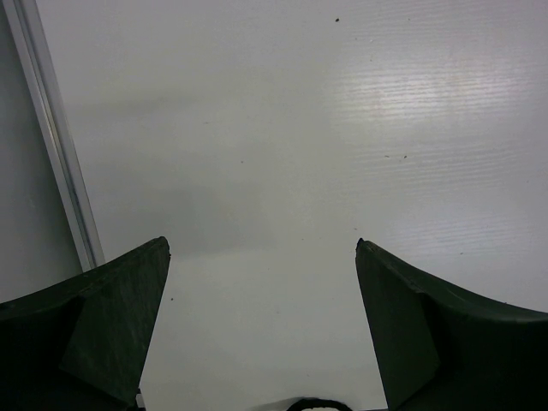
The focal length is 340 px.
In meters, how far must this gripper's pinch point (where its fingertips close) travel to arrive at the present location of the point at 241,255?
0.194

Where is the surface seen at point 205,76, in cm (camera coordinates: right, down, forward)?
(-6.3, -11.3, 29.2)

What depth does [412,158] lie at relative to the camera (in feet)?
1.015

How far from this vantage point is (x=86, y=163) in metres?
0.314

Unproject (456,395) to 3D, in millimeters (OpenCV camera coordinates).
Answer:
(39, 41, 71)

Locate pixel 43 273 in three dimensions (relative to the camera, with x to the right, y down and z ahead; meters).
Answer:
(-0.264, 0.076, 0.375)

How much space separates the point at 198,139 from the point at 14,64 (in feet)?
0.585

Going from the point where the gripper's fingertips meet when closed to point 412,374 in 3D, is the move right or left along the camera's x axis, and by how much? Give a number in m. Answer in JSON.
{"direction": "right", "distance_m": 0.043}

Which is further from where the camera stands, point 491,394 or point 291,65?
point 291,65

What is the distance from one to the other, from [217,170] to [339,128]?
0.119 metres

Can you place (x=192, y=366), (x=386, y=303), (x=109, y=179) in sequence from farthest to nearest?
(x=192, y=366) → (x=109, y=179) → (x=386, y=303)

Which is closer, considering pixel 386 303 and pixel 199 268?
pixel 386 303

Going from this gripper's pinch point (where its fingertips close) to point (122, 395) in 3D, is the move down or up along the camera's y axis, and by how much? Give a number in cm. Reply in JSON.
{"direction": "down", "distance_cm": 4.1}

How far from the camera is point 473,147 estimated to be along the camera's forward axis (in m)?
0.306

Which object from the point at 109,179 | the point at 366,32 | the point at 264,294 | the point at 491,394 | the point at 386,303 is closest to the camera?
the point at 491,394

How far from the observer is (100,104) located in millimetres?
300

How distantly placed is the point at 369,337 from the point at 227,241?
0.186m

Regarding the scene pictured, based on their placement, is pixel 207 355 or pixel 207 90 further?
pixel 207 355

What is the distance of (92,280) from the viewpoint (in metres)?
0.094

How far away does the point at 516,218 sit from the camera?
1.062ft

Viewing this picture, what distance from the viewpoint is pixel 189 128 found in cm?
30.4

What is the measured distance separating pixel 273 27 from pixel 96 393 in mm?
281

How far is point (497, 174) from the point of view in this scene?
0.312 m

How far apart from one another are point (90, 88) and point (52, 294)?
27.0 cm

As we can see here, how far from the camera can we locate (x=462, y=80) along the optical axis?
0.290 m

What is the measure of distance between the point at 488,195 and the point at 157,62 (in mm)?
328

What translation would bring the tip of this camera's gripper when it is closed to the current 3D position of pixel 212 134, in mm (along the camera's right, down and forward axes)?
(-52, -84, 156)
